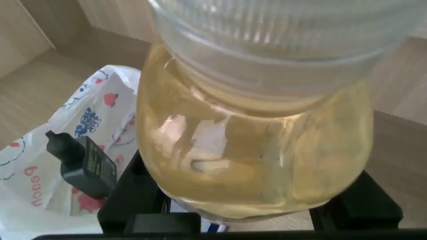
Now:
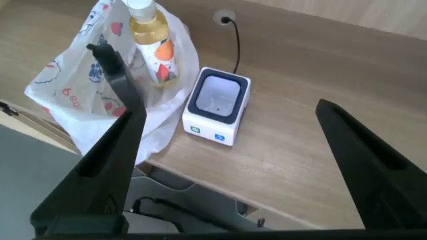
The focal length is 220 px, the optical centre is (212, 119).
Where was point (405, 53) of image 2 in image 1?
out of view
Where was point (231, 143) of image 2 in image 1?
out of view
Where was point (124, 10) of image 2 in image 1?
[121, 83]
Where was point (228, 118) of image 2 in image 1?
out of view
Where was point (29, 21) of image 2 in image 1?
[45, 78]
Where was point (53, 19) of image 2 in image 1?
[65, 79]
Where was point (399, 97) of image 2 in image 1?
out of view
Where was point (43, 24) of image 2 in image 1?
[55, 82]
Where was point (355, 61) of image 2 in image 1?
[394, 173]
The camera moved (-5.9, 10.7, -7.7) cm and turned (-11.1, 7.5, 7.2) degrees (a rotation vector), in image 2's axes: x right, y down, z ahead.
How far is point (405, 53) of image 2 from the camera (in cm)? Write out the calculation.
Same point in image 1: out of view, so can't triangulate
Estimated depth ≈ 48.9 cm
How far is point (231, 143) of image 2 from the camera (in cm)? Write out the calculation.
Same point in image 1: out of view, so can't triangulate
Estimated depth ≈ 37.8 cm
